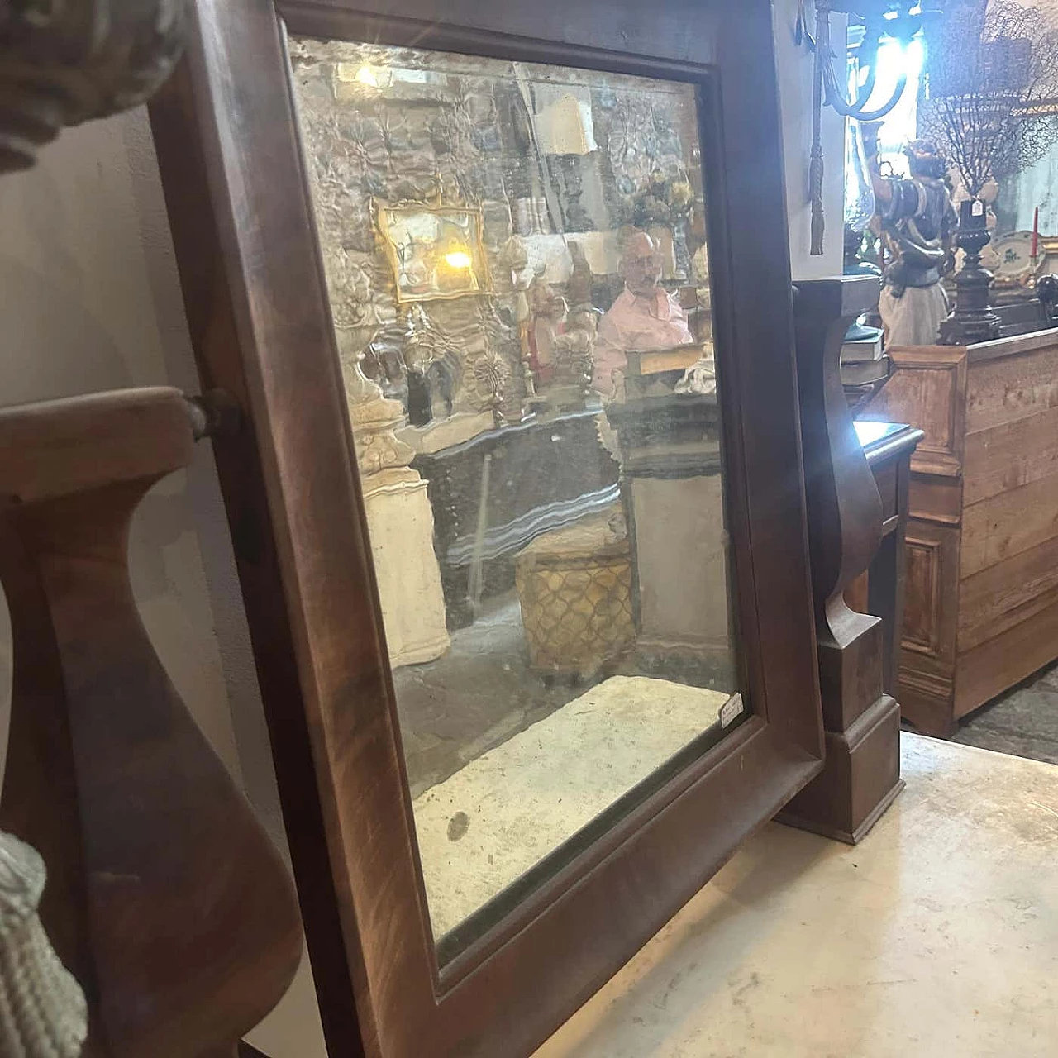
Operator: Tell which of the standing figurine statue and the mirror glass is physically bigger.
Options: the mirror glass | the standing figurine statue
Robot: the mirror glass
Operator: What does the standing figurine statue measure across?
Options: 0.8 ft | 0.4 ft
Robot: 0.4 ft
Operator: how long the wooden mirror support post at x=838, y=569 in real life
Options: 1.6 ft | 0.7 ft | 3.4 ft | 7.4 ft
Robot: 1.6 ft
